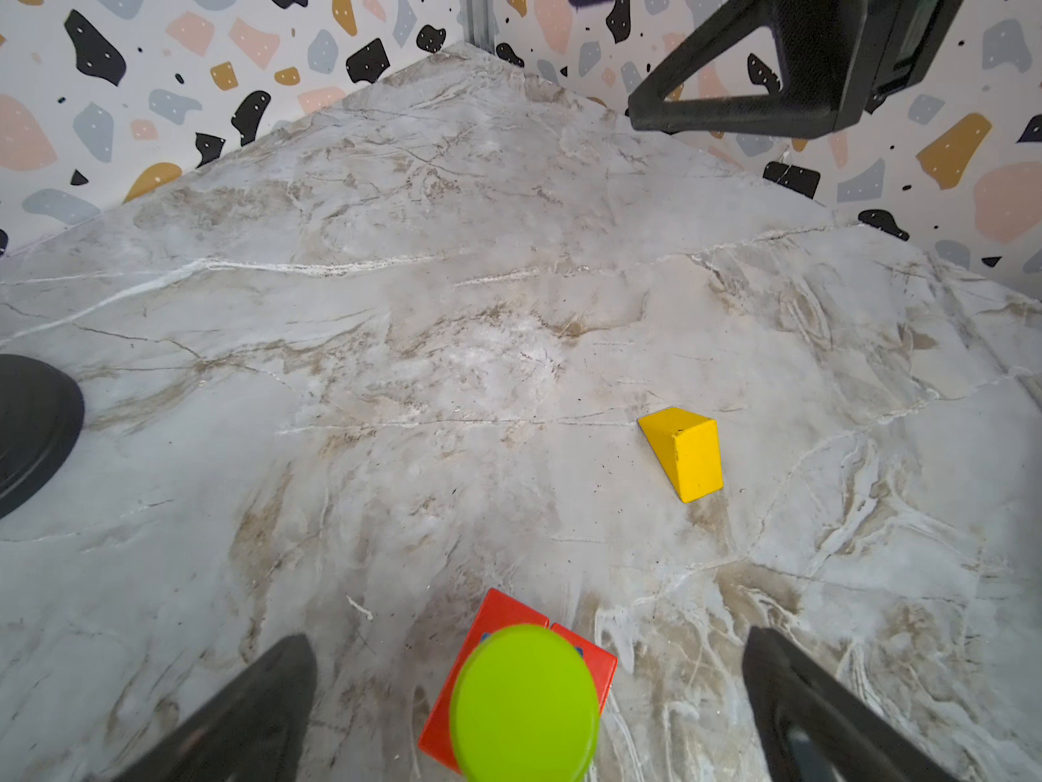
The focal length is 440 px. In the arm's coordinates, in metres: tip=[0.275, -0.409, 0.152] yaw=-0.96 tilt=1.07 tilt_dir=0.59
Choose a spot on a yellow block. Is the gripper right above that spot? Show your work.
Yellow block: at (680, 433)
Spot straight below the gripper: (519, 704)
Offset right in the image: about 0.091 m
Offset up in the image: about 0.119 m
Image right, in the arm's axes = (cos(yaw), sin(yaw)) = (cos(-0.96), sin(-0.96)) = (0.574, -0.819)
Image up, in the arm's axes = (-sin(yaw), cos(yaw)) = (0.819, 0.574)
Move = offset right * image right + offset up * image up = 0.091 * (0.574, -0.819) + 0.119 * (0.819, 0.574) = (0.150, -0.006) m
Target = tip + move = (0.275, -0.409) + (0.150, -0.006) = (0.425, -0.415) m
Length of the move = sqrt(0.150^2 + (-0.006)^2) = 0.150 m
Lined up (within 0.02 m)? 0.150 >= 0.02, so no
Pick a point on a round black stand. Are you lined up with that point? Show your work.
Round black stand: at (21, 427)
Spot straight below the gripper: (519, 704)
Offset right in the image: about -0.292 m
Offset up in the image: about 0.131 m
Image right, in the arm's axes = (cos(yaw), sin(yaw)) = (cos(-0.96), sin(-0.96)) = (0.574, -0.819)
Image up, in the arm's axes = (-sin(yaw), cos(yaw)) = (0.819, 0.574)
Move = offset right * image right + offset up * image up = -0.292 * (0.574, -0.819) + 0.131 * (0.819, 0.574) = (-0.060, 0.314) m
Target = tip + move = (0.275, -0.409) + (-0.060, 0.314) = (0.215, -0.095) m
Length of the move = sqrt((-0.060)^2 + 0.314^2) = 0.320 m
Lined up (within 0.02 m)? 0.320 >= 0.02, so no
